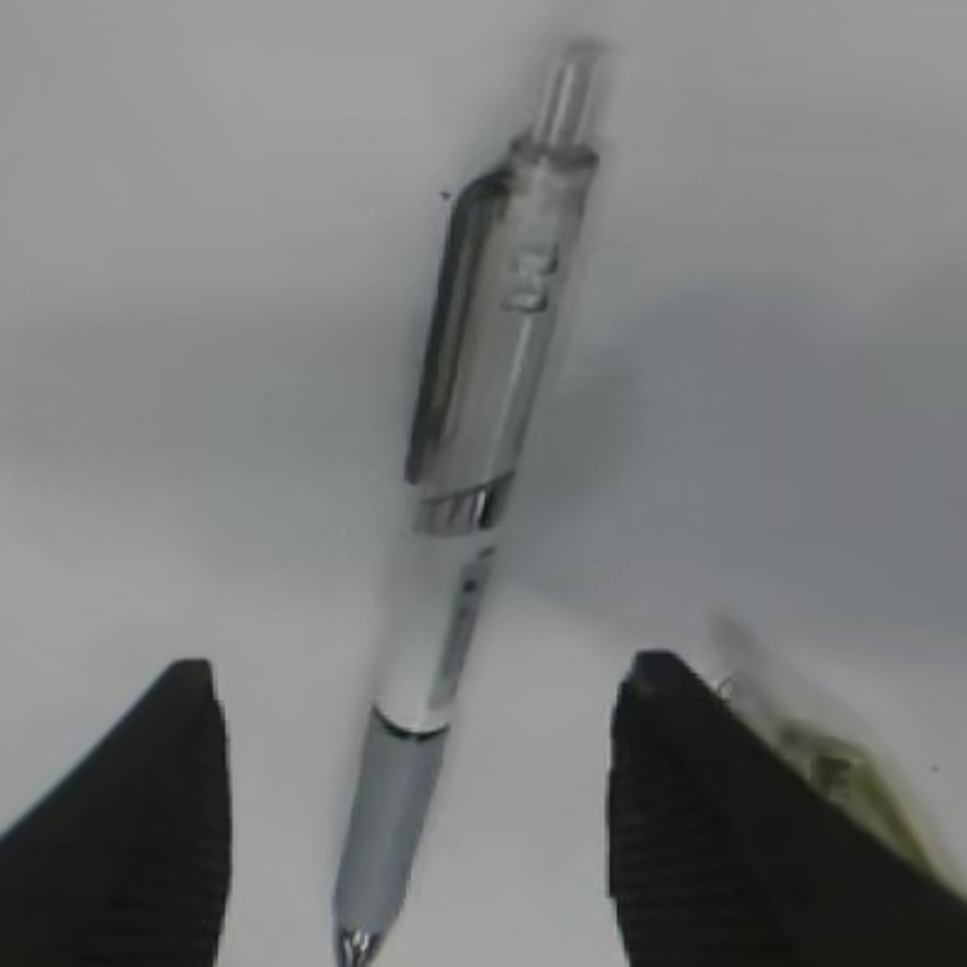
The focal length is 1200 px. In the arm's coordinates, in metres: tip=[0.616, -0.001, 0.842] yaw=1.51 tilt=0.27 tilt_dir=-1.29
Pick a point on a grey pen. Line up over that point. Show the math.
Grey pen: at (459, 547)
Spot straight below the gripper: (482, 493)
Gap right in the image ≈ -0.003 m
Gap up in the image ≈ -0.008 m
Image right, in the arm's axes = (cos(yaw), sin(yaw)) = (cos(1.51), sin(1.51)) = (0.061, 0.998)
Image up, in the arm's axes = (-sin(yaw), cos(yaw)) = (-0.998, 0.061)
Move = gap right × image right + gap up × image up = -0.003 × (0.061, 0.998) + (-0.008) × (-0.998, 0.061) = (0.008, -0.003) m
Target = tip + move = (0.616, -0.001) + (0.008, -0.003) = (0.624, -0.004) m
Length of the move = √(0.008² + (-0.003)²) = 0.009 m
Lined up already (within 0.02 m)? 0.009 < 0.02, so yes
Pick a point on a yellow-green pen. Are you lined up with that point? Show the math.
Yellow-green pen: at (831, 765)
Spot straight below the gripper: (482, 493)
Gap right in the image ≈ 0.049 m
Gap up in the image ≈ -0.038 m
Image right, in the arm's axes = (cos(yaw), sin(yaw)) = (cos(1.51), sin(1.51)) = (0.061, 0.998)
Image up, in the arm's axes = (-sin(yaw), cos(yaw)) = (-0.998, 0.061)
Move = gap right × image right + gap up × image up = 0.049 × (0.061, 0.998) + (-0.038) × (-0.998, 0.061) = (0.041, 0.047) m
Target = tip + move = (0.616, -0.001) + (0.041, 0.047) = (0.657, 0.046) m
Length of the move = √(0.041² + 0.047²) = 0.062 m
Lined up (within 0.02 m)? 0.062 ≥ 0.02, so no
